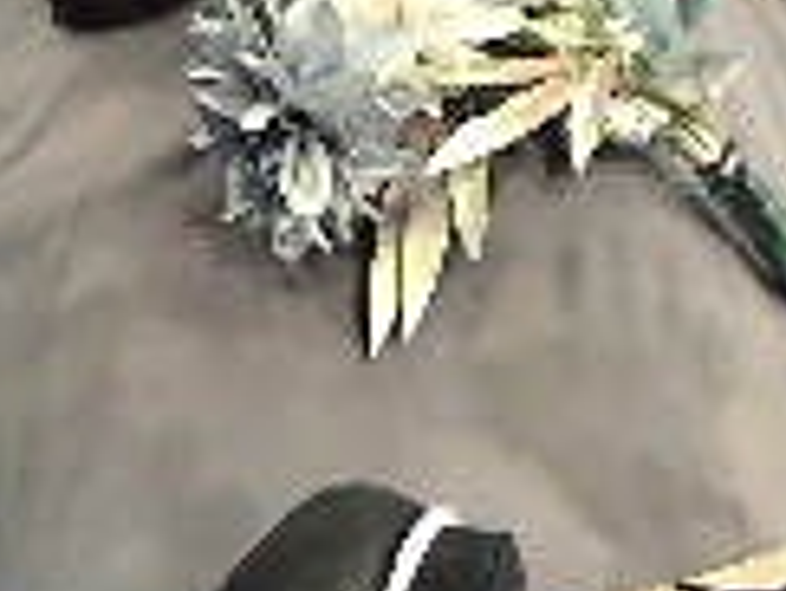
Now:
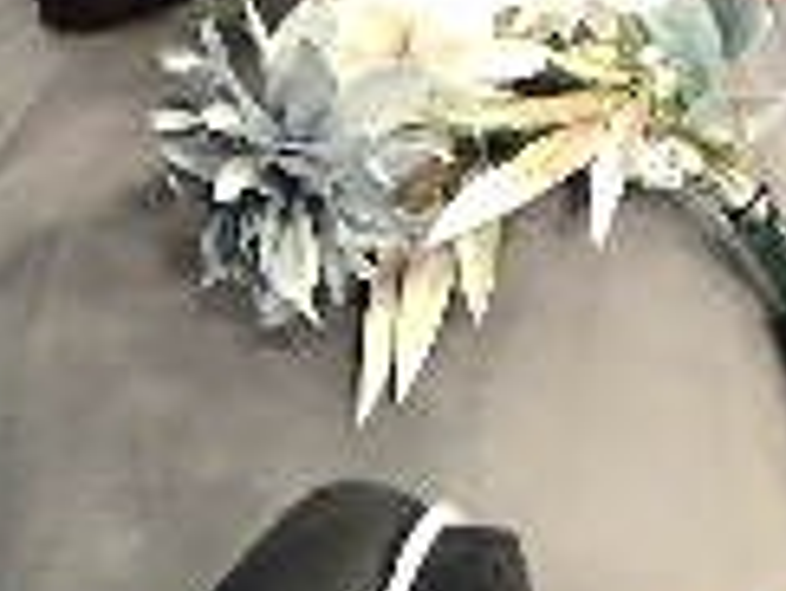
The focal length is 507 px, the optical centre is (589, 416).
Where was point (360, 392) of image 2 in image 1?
[368, 332]
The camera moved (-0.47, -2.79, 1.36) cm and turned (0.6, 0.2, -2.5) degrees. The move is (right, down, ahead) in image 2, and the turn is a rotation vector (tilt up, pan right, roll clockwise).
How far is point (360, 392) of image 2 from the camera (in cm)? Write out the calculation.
In image 1: (368, 332)
Lens distortion: too large to triangulate
Estimated depth ≈ 18.6 cm
